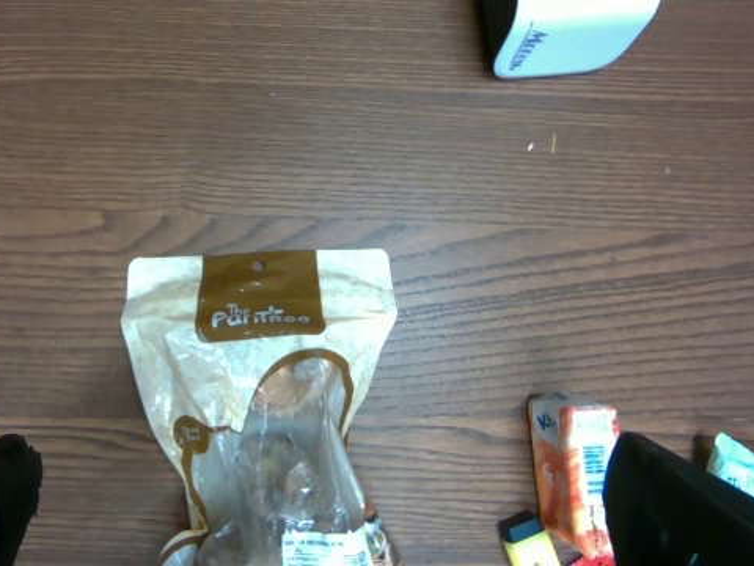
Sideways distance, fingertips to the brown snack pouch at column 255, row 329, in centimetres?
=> Best guess: 2.8cm to the left.
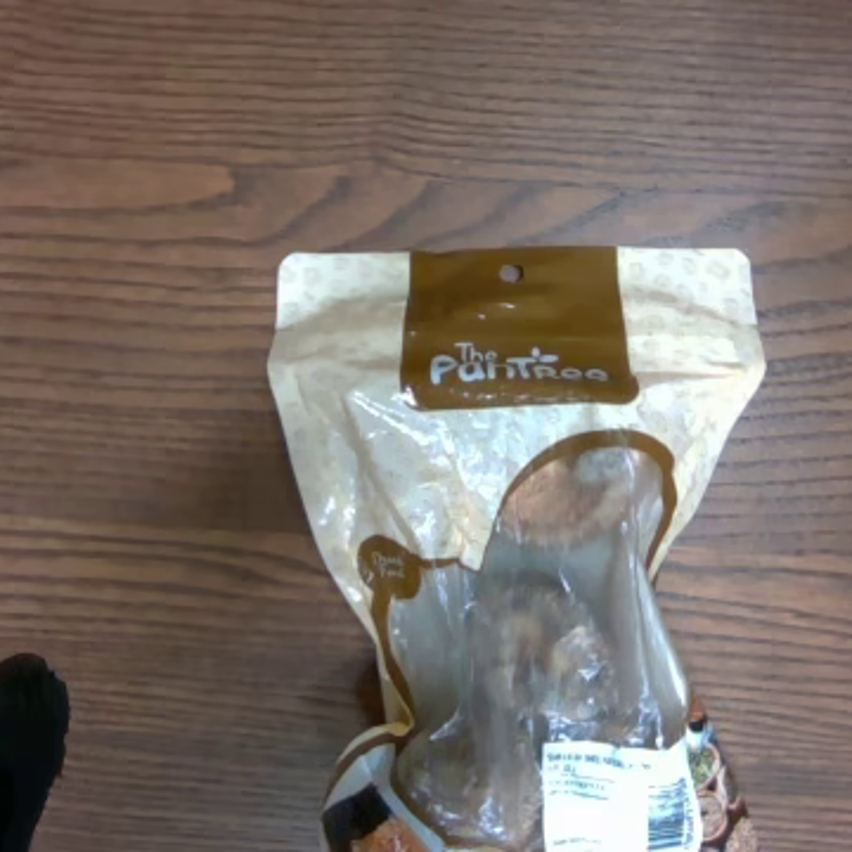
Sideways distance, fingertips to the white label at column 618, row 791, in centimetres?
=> Best guess: 4.5cm to the right.
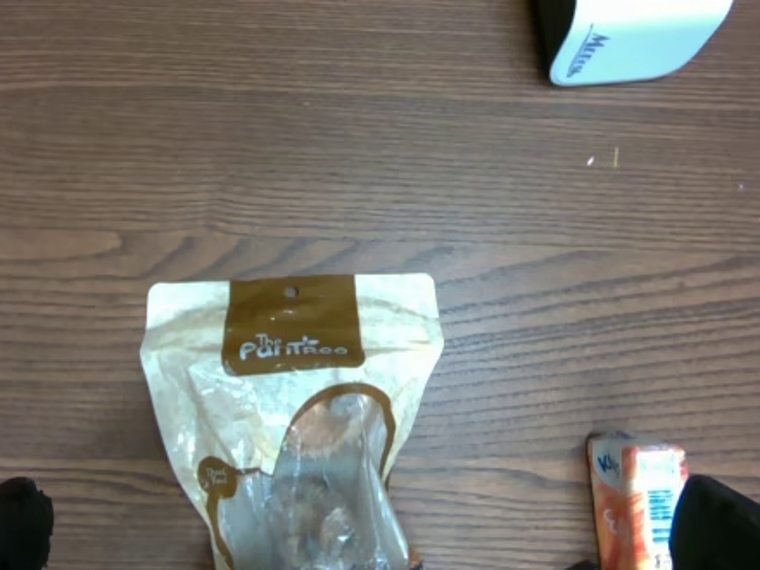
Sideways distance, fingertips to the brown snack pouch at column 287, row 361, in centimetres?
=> Best guess: 2.8cm to the left.
